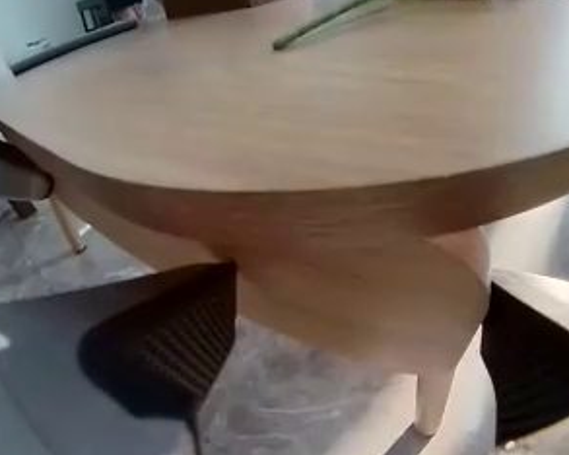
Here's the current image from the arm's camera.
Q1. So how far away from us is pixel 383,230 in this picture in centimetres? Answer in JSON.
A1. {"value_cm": 4.3}

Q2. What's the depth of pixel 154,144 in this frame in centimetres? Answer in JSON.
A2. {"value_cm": 7.0}

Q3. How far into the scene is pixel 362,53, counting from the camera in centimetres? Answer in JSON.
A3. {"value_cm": 8.9}

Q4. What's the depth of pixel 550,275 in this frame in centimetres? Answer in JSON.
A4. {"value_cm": 40.4}

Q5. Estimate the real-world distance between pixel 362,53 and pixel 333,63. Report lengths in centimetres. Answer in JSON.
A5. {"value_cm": 1.3}

